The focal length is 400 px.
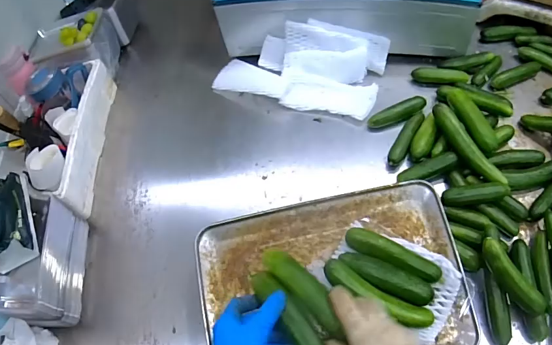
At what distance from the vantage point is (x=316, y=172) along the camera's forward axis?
0.687 m

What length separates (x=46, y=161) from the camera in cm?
64.8

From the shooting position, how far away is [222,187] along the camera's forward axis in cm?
70.5

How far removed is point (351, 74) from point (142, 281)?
0.544 m

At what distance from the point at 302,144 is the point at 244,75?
0.657 ft

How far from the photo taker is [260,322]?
0.366 m

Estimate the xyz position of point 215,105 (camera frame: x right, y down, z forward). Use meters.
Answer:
(-0.124, -0.138, 0.811)

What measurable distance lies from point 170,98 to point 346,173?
1.415 ft

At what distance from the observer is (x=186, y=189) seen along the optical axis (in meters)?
0.714

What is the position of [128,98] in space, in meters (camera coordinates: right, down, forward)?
(-0.348, -0.184, 0.894)

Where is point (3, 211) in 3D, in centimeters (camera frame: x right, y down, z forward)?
(-42.9, 3.5, 52.0)

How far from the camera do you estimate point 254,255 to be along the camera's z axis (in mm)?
515

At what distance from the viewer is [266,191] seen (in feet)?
2.240

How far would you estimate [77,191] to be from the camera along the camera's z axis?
0.677 m

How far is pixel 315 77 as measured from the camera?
76.1cm

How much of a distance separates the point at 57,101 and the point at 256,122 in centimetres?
41.3
